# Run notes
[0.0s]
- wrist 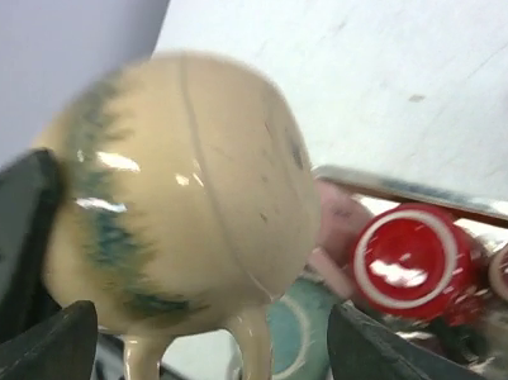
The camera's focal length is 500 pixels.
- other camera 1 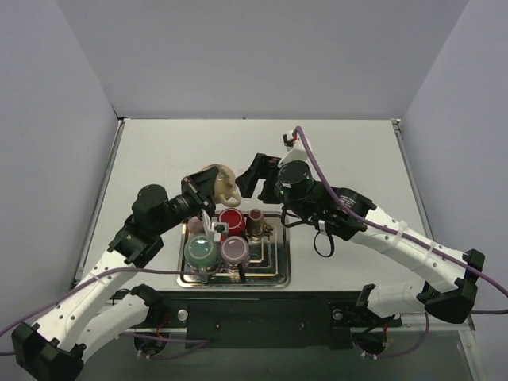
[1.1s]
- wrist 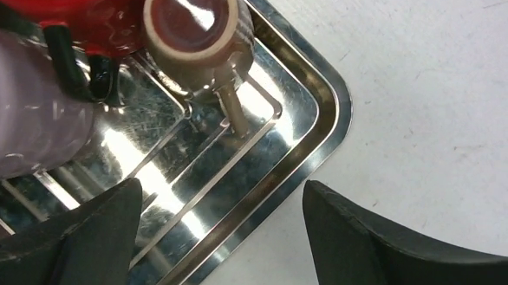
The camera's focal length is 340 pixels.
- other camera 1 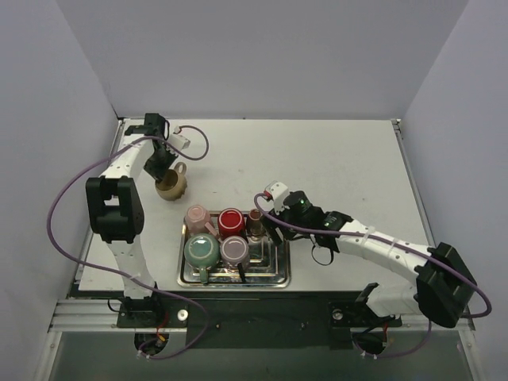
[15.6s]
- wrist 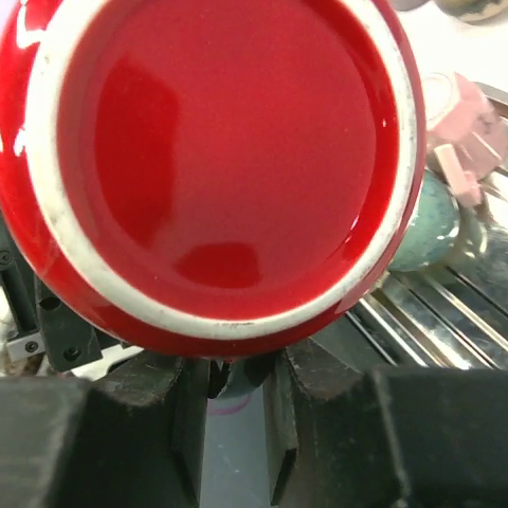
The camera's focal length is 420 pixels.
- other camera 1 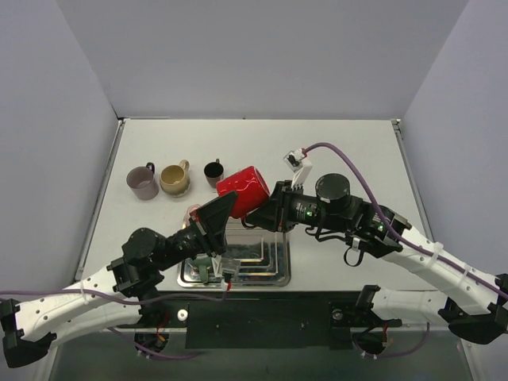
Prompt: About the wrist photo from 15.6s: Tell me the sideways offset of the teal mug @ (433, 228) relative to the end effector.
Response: right: 175 millimetres

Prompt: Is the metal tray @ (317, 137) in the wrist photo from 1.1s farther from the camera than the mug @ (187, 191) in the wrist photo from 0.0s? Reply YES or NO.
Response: YES

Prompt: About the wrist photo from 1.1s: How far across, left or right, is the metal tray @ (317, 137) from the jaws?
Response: right: 63 millimetres

